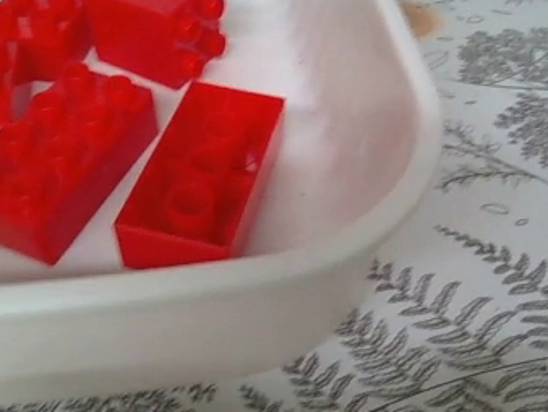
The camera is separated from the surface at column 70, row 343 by 12 centimeters.
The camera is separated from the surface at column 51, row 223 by 18 centimeters.
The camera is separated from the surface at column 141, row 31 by 23 centimeters.
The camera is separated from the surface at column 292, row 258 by 11 centimeters.
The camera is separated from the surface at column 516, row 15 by 28 centimeters.
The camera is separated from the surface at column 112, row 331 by 12 centimeters.
